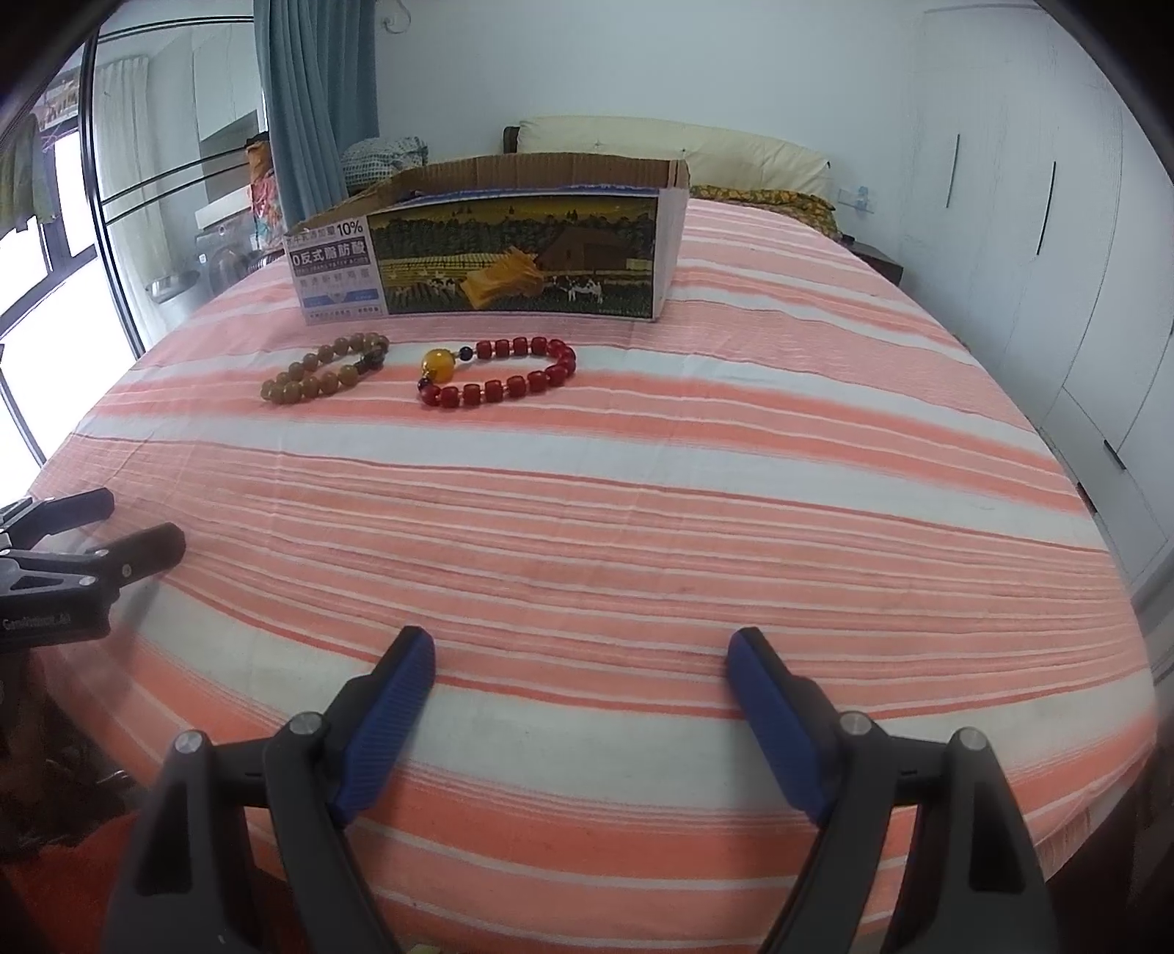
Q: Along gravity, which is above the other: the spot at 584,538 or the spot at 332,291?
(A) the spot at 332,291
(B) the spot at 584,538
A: A
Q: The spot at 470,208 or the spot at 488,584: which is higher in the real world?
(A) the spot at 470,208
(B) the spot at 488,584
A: A
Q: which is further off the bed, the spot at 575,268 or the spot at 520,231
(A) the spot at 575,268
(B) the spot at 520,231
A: B
